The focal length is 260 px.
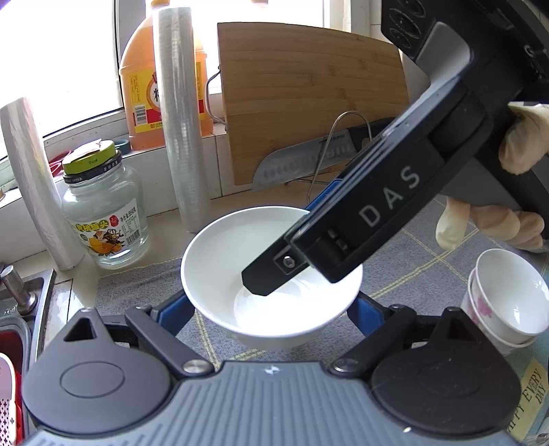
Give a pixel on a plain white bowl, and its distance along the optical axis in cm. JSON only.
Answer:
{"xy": [219, 260], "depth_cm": 17.4}

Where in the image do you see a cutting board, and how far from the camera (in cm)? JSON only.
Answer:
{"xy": [308, 100], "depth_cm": 34.1}

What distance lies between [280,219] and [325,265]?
12.4cm

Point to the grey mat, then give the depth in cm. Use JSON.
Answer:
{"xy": [137, 284], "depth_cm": 26.4}

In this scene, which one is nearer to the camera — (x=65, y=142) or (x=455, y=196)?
(x=455, y=196)

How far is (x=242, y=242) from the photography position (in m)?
0.190

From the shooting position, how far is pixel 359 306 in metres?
0.124

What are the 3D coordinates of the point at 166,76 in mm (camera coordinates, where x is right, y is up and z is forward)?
(-117, 171, 228)

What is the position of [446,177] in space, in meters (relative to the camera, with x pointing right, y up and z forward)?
(0.048, 0.015, 0.057)

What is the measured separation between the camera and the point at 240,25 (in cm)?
28.4

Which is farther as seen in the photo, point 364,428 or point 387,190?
point 387,190

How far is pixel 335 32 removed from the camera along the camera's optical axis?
0.327 meters

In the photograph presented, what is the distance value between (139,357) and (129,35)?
490 millimetres

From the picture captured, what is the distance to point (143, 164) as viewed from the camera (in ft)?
1.118

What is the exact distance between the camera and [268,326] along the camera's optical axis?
15.1 centimetres

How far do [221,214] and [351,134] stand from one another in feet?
0.774

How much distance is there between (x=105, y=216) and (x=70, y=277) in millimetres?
126

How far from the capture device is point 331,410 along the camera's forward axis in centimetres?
4.3

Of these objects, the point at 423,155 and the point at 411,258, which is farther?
the point at 411,258

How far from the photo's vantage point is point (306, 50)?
0.322 meters
